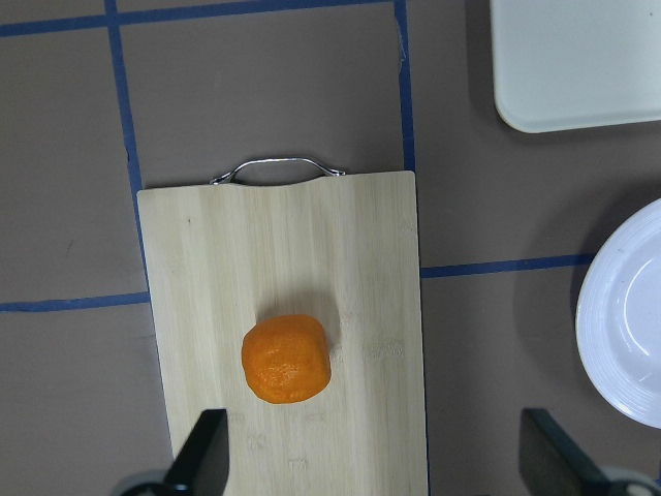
range to the spot at pixel (344, 200) - 42 cm
the orange located at (286, 358) camera distance - 37 cm
the spot at pixel (637, 53) distance from lens - 40 cm
camera-to-spot at pixel (69, 371) distance - 45 cm
closer: the spot at pixel (135, 242) or the spot at pixel (287, 370) - the spot at pixel (287, 370)
the spot at pixel (554, 460) depth (from camera) - 12 cm
depth to the spot at pixel (176, 288) - 43 cm
